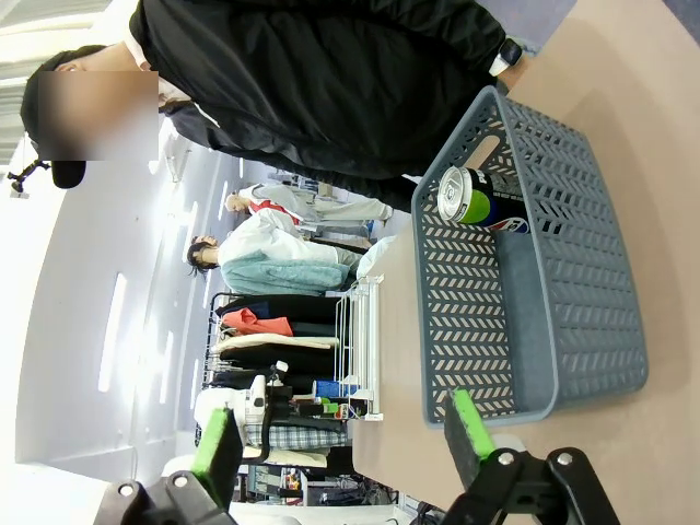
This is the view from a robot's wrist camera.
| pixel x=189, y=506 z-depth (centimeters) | 8.4 |
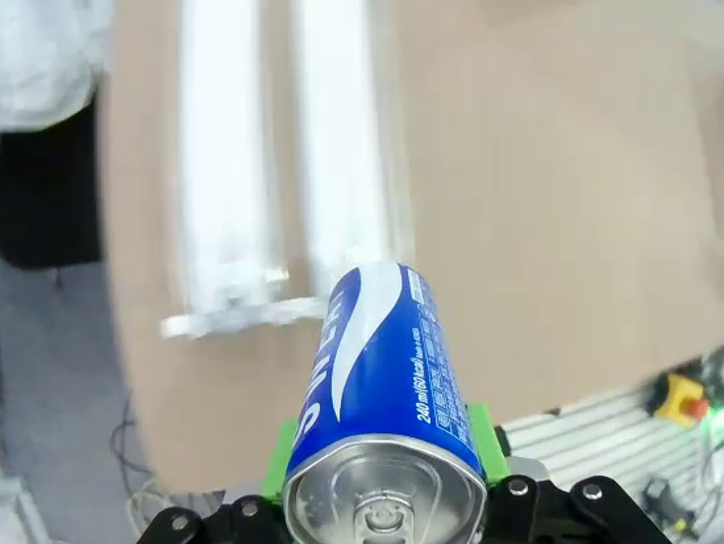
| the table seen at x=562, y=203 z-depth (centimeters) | 50.5 |
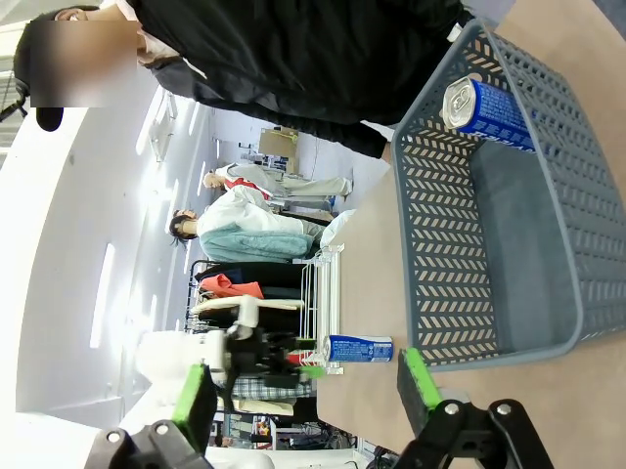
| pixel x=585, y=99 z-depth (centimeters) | 29.3 |
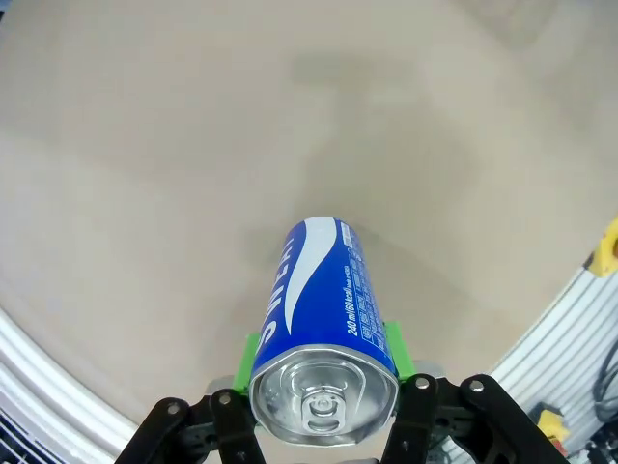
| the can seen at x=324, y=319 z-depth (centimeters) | 11.6 |
